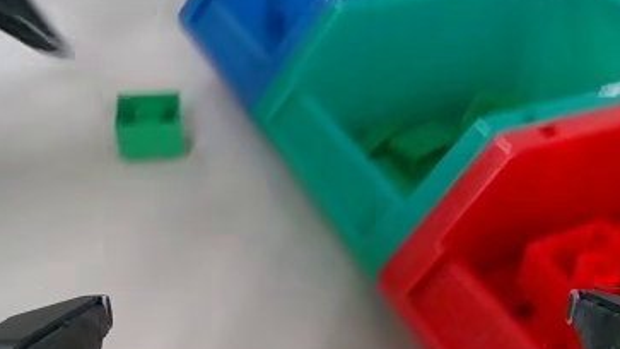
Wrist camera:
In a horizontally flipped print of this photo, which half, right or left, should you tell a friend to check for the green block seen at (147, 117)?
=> Right.
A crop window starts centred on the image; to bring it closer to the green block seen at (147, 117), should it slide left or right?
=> Left.
